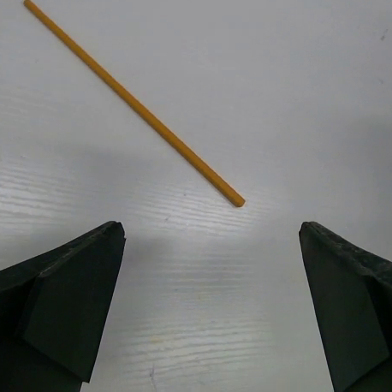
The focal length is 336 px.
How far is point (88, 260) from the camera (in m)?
0.111
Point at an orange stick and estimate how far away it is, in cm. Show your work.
Location: (136, 106)
Opposite edges: (23, 1), (242, 205)
Apparent size = sqrt((242 - 23)^2 + (205 - 1)^2) = 299 px
Actual size: about 18.9 cm
Distance from the camera = focal length * actual size / apparent size = 336 * 18.9 / 299 = 21.2 cm
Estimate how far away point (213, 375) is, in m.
0.225
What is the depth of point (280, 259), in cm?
26.1
